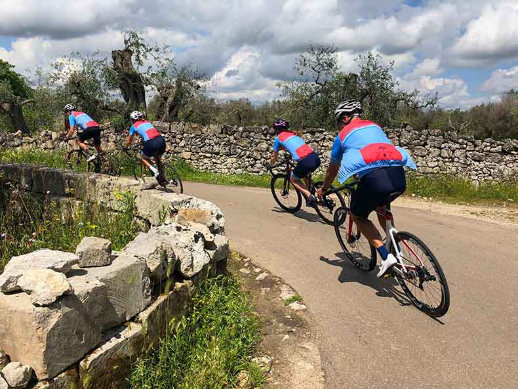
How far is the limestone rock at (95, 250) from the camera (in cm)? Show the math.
Endpoints: (75, 252), (111, 252)
Real size ≈ 28.0 cm
Apparent size = 111 − 75 = 36 px
Focal length ≈ 390 px
Depth = focal length × real size ÷ apparent size = 390 × 28.0 ÷ 36 = 303.3 cm
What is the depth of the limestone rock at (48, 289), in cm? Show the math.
Endpoints: (18, 287), (72, 287)
Real size ≈ 31.7 cm
Apparent size = 72 − 18 = 54 px
Depth = focal length × real size ÷ apparent size = 390 × 31.7 ÷ 54 = 228.9 cm
